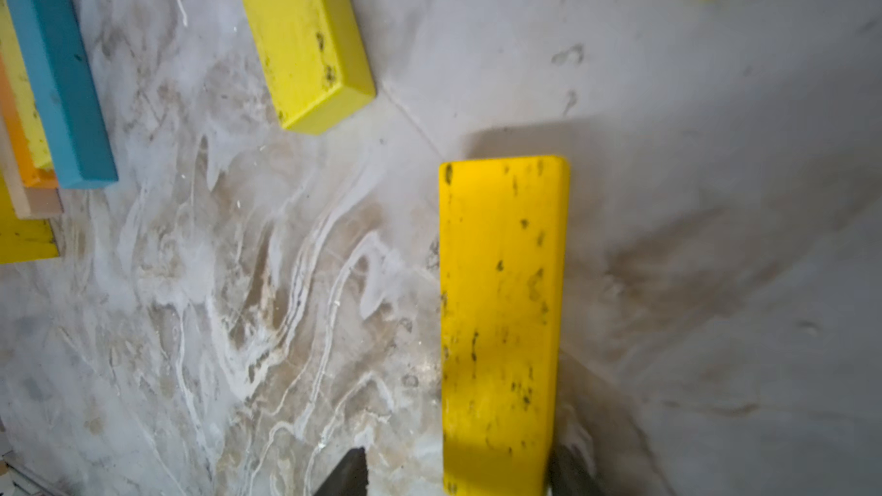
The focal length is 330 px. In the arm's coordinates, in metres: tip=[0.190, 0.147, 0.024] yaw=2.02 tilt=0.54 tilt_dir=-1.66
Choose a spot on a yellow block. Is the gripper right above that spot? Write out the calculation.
Yellow block: pixel (502, 198)
Where the gripper would land: (461, 466)
Offset right in the image ≈ 0.011 m
Offset up in the image ≈ 0.070 m
Image right, in the arm's axes = (cos(yaw), sin(yaw)) = (cos(2.02), sin(2.02)) = (-0.434, 0.901)
Image up, in the arm's axes = (-sin(yaw), cos(yaw)) = (-0.901, -0.434)
Move = offset right × image right + offset up × image up = 0.011 × (-0.434, 0.901) + 0.070 × (-0.901, -0.434) = (-0.068, -0.020) m
Target = tip + move = (0.190, 0.147) + (-0.068, -0.020) = (0.122, 0.127) m
Distance to move = √((-0.068)² + (-0.020)²) = 0.071 m
Lined up (within 0.02 m)? 0.071 ≥ 0.02, so no
